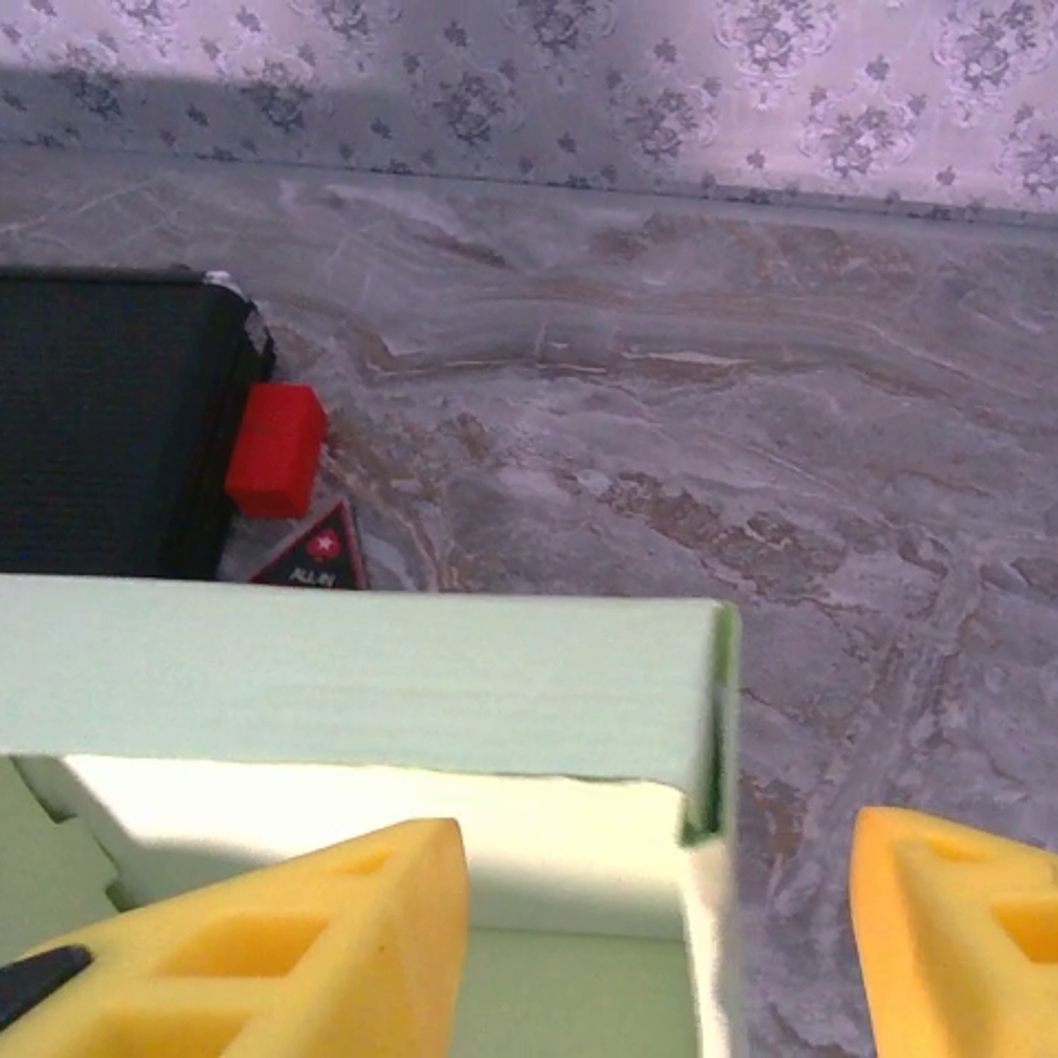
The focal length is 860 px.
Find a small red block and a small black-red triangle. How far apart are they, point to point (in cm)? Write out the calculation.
Small red block: at (283, 424), depth ≈ 41.3 cm
Small black-red triangle: at (322, 556), depth ≈ 40.5 cm
Difference in the image plane ≈ 6.7 cm
Depth difference = 41.3 - 40.5 = 0.8 cm
Total distance = sqrt(difference in the image plane^2 + depth difference^2) = sqrt(6.7^2 + 0.8^2) = 6.7 cm
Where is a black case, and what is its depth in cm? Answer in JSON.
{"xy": [98, 386], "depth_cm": 37.6}
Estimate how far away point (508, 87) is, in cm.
49.4
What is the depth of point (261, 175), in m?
0.531
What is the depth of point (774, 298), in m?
0.493
